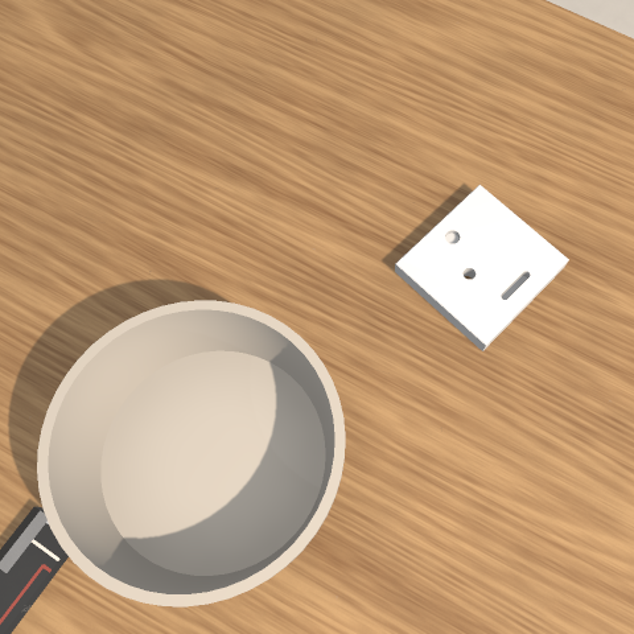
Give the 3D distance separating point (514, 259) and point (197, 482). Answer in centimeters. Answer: 21.6
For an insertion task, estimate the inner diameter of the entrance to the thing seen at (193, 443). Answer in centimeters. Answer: 13.3
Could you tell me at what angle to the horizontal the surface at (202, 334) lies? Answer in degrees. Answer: 80
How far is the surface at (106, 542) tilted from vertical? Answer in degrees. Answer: 10
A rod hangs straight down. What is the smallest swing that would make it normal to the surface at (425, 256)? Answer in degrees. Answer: 0
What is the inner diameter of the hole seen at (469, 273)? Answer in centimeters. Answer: 0.7
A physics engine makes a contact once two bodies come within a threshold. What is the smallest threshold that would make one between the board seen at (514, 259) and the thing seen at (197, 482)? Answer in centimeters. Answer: 8.0
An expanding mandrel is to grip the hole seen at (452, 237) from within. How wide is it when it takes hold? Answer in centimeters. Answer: 0.9
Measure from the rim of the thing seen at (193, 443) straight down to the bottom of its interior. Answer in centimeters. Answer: 4.9
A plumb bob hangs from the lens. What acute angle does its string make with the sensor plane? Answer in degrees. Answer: 70
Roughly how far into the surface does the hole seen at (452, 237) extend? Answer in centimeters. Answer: 0.4
